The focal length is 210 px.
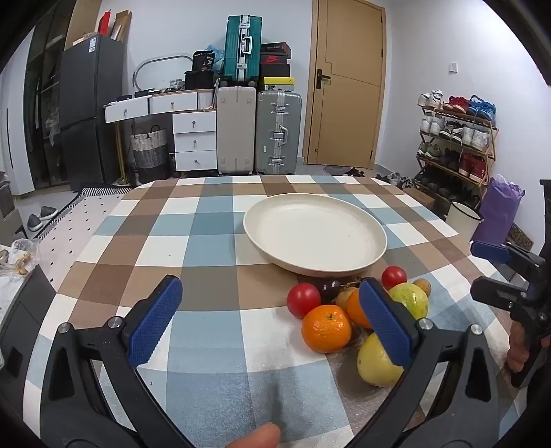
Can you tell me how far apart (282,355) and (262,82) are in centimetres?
204.2

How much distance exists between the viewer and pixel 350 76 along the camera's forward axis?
2.068 metres

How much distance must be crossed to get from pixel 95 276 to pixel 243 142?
1.775 meters

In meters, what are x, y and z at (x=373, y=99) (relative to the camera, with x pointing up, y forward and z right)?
(1.534, 2.238, 1.366)

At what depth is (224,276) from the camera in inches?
10.76

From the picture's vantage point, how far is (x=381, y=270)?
0.944 ft

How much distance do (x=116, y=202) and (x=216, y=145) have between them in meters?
1.084

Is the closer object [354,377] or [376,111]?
[354,377]

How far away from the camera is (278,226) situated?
37.3cm

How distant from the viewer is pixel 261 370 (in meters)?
0.162

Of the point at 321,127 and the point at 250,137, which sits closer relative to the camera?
the point at 250,137

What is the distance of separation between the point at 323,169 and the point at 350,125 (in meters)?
0.707

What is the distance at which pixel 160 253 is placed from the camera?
0.298 meters

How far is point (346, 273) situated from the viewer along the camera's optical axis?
24.3 centimetres

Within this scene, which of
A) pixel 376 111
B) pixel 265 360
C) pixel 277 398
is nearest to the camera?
pixel 277 398

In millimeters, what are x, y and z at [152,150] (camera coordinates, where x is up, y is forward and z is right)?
(642, 1763, -1145)

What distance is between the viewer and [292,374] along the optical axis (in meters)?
0.159

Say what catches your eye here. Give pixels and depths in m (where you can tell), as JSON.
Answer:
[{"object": "yellow-green guava", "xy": [411, 298]}, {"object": "wooden door", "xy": [348, 82], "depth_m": 2.110}, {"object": "table", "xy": [206, 241], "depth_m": 0.336}, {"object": "purple bag", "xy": [499, 210]}, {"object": "yellow fruit", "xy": [375, 361], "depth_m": 0.128}, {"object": "empty cream plate", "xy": [315, 231], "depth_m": 0.368}]
